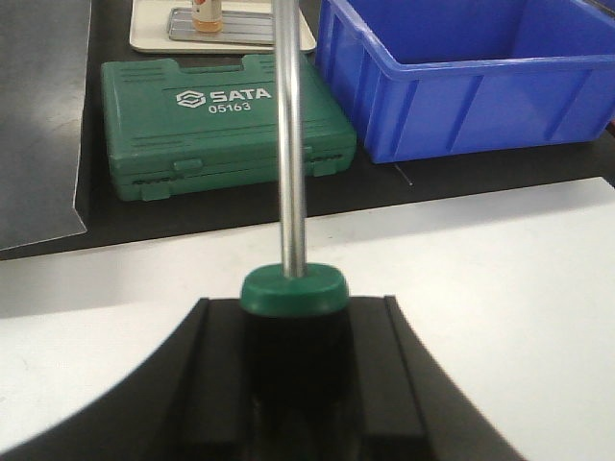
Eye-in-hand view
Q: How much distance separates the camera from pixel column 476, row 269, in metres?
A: Looks like 0.664m.
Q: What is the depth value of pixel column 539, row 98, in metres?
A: I'd estimate 0.732m.
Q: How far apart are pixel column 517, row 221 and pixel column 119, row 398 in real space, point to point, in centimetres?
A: Around 76.5cm, point to point.
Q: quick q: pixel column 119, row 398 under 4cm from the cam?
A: no
